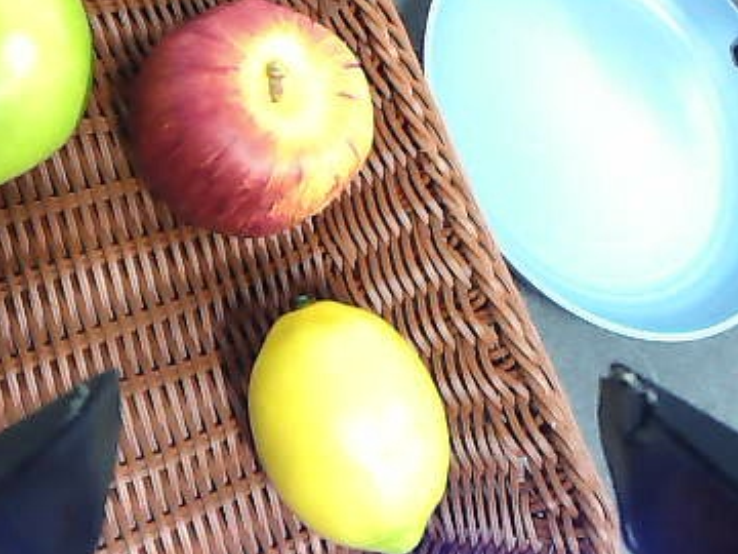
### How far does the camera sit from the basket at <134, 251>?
31.0 cm.

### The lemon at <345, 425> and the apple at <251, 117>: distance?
9.2 cm.

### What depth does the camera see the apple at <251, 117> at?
26.3 cm.

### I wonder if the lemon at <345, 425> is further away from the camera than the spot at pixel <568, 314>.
No.

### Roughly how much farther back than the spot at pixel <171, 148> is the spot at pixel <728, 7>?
18.6 cm.

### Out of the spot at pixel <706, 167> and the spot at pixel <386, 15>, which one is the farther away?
The spot at pixel <706, 167>.

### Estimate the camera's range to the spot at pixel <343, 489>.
27.2 cm.

